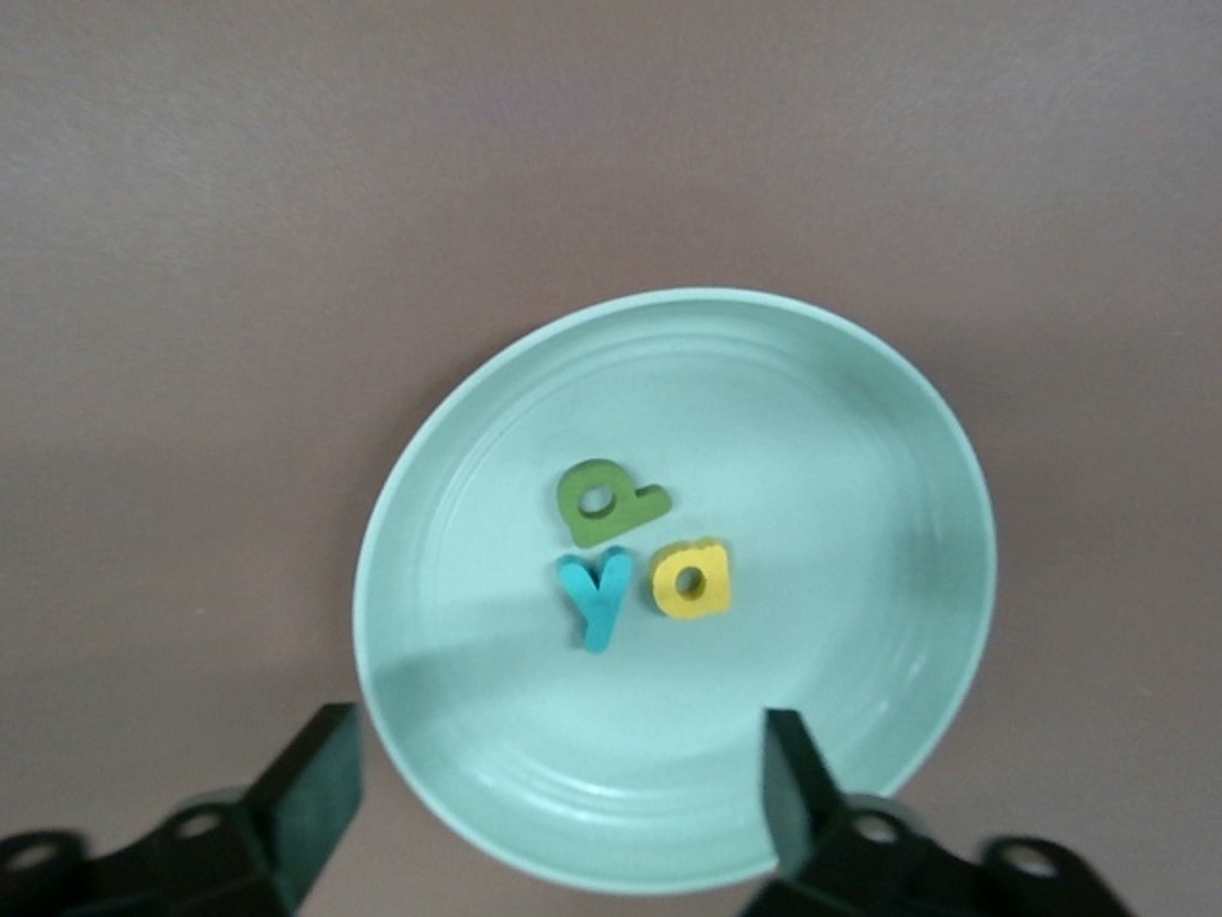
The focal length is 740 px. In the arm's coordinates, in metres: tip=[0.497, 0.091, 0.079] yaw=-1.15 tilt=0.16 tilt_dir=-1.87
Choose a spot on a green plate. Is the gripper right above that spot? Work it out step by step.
Green plate: at (799, 444)
Going straight down, the gripper lands at: (550, 593)
Offset right in the picture ≈ 0.081 m
Offset up in the picture ≈ 0.046 m
Picture right, in the arm's axes = (cos(yaw), sin(yaw)) = (cos(-1.15), sin(-1.15)) = (0.408, -0.913)
Picture up, in the arm's axes = (-sin(yaw), cos(yaw)) = (0.913, 0.408)
Move = offset right × picture right + offset up × picture up = 0.081 × (0.408, -0.913) + 0.046 × (0.913, 0.408) = (0.075, -0.055) m
New position = tip + move = (0.497, 0.091) + (0.075, -0.055) = (0.572, 0.036) m
Length of the move = √(0.075² + (-0.055)²) = 0.093 m
Lined up (within 0.02 m)? 0.093 ≥ 0.02, so no
